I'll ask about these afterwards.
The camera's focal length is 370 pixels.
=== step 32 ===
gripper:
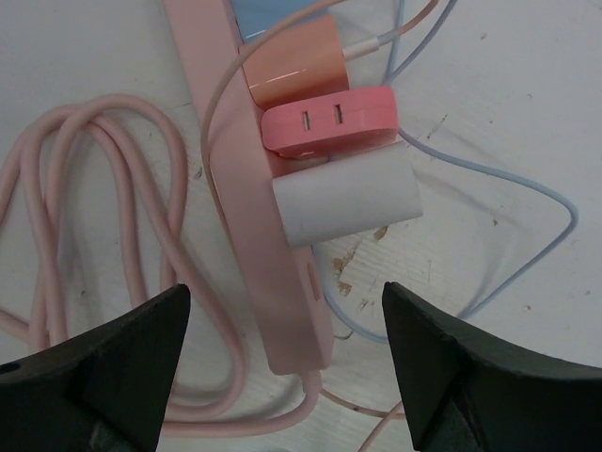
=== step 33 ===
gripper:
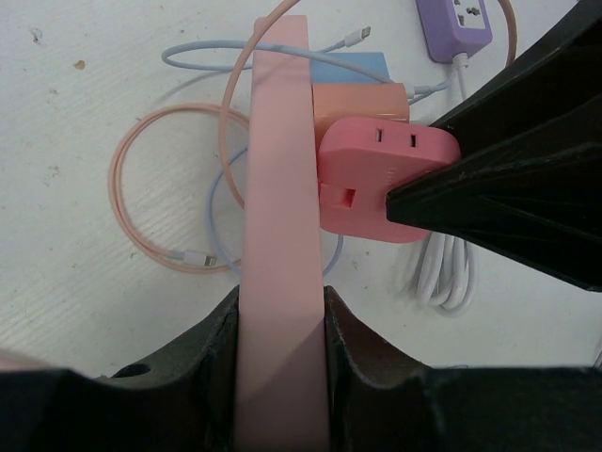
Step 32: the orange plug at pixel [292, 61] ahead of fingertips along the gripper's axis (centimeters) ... 7.2
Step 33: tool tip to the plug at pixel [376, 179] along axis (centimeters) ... 2.9
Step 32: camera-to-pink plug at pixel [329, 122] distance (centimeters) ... 13.9
